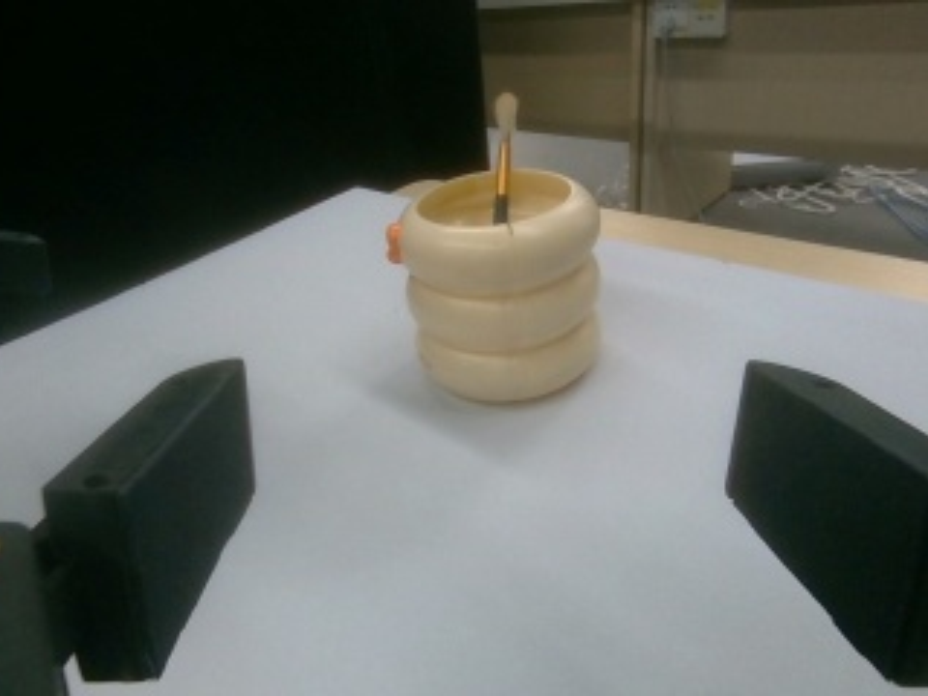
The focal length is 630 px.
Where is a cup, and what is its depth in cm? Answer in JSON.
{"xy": [508, 288], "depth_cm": 29.6}
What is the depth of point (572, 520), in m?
0.269
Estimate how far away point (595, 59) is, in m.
1.778
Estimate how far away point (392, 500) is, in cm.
29.3
